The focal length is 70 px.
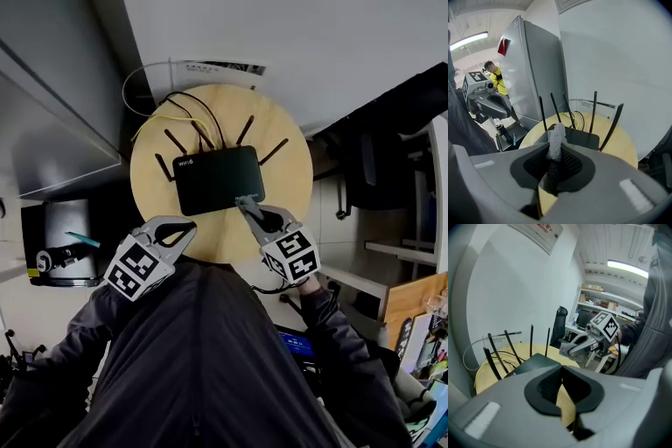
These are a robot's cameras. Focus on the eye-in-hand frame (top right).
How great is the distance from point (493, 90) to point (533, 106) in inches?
13.48

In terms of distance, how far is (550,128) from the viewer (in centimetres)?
34.3

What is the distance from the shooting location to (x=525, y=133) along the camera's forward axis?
68.9cm

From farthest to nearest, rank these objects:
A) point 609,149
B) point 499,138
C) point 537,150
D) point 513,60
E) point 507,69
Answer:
1. point 499,138
2. point 507,69
3. point 513,60
4. point 609,149
5. point 537,150

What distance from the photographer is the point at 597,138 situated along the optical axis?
252mm

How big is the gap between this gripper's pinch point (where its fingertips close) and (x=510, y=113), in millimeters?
124

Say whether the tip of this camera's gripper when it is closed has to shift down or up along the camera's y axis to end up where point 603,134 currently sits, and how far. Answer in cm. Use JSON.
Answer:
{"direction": "down", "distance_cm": 6.8}

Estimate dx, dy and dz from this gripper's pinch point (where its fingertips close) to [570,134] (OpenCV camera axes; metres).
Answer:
(0.068, 0.051, 0.187)

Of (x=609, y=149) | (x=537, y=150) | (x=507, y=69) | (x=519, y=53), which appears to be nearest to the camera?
(x=537, y=150)

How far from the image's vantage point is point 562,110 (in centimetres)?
88.8

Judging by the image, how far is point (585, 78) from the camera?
1.464 feet

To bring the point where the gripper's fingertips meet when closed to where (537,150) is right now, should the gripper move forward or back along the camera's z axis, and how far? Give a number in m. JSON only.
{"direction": "back", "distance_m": 0.034}

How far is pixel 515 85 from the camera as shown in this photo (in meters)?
0.479

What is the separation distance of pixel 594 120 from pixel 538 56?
600 millimetres

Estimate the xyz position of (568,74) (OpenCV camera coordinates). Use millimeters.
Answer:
(81, -315, 522)

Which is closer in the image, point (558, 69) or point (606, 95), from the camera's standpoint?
point (606, 95)

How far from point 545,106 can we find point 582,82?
357 mm

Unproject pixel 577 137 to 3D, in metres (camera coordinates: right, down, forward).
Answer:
(0.075, 0.111, 0.271)

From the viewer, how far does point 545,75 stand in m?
0.483

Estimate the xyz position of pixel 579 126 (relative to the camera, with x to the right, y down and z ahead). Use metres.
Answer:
(0.122, 0.089, 0.394)

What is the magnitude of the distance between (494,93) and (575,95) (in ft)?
1.837

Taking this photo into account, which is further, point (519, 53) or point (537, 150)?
point (519, 53)

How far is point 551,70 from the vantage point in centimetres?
53.7

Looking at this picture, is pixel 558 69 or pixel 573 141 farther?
pixel 558 69

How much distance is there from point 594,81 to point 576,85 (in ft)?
0.493

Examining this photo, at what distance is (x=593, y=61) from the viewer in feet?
1.159

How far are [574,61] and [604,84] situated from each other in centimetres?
28.0
